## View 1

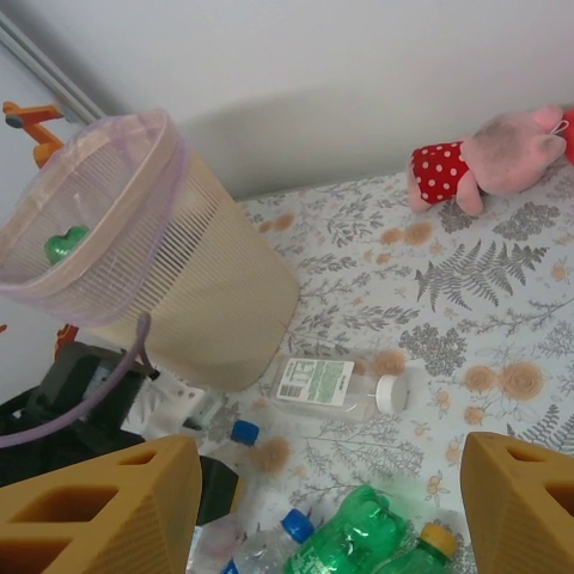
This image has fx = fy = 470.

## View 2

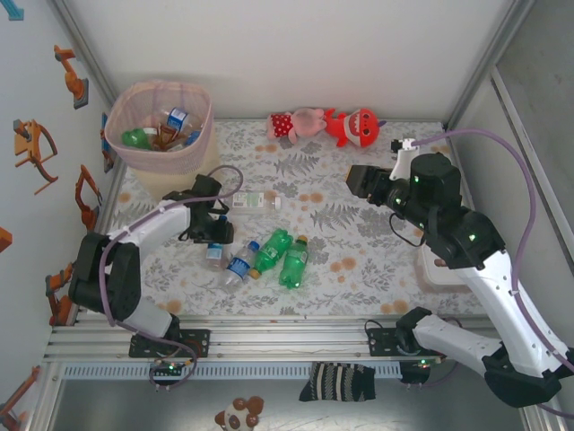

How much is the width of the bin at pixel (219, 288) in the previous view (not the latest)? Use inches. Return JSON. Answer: {"result_in": 8.7}
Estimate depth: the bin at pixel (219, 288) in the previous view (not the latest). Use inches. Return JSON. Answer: {"result_in": 21.8}
